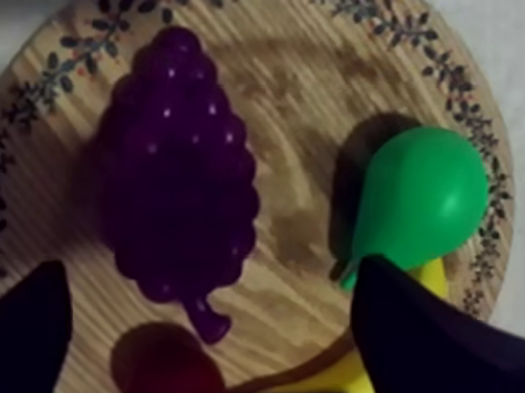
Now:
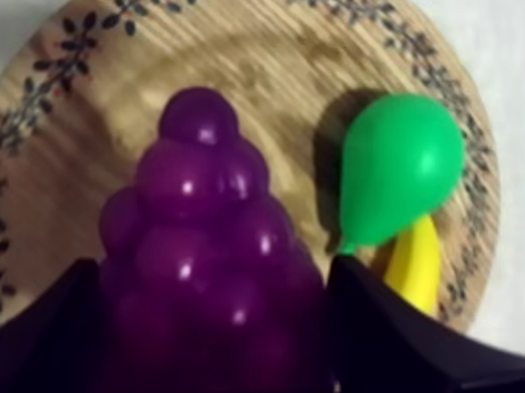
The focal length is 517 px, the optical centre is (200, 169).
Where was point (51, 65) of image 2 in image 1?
[78, 43]
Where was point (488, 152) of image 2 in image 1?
[507, 197]
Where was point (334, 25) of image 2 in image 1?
[375, 45]
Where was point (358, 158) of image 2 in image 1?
[381, 188]
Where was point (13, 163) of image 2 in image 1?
[24, 141]
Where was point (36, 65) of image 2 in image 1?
[63, 41]
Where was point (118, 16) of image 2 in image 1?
[157, 2]
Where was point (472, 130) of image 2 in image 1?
[495, 174]
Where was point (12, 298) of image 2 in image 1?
[1, 280]
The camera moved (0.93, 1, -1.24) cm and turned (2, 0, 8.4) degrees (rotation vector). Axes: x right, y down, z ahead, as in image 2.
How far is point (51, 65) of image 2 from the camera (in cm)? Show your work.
In image 1: (78, 43)
Lens distortion: too large to triangulate
Depth: about 24.2 cm
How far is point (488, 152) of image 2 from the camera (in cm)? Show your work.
In image 1: (507, 197)
Lens distortion: too large to triangulate
Depth: about 30.0 cm
